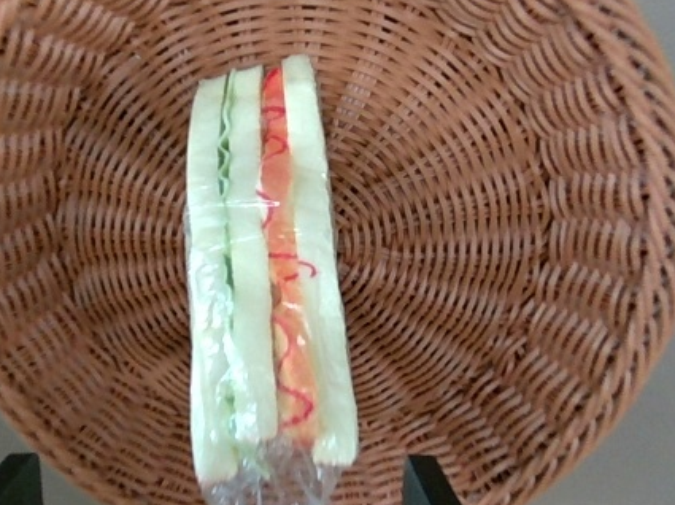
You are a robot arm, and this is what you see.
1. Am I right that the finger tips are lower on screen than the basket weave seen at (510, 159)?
Yes
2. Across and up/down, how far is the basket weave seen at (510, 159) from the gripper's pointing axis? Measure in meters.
Right 0.113 meters, up 0.081 meters
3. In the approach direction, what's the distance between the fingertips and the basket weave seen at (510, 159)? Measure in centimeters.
11.0 centimeters
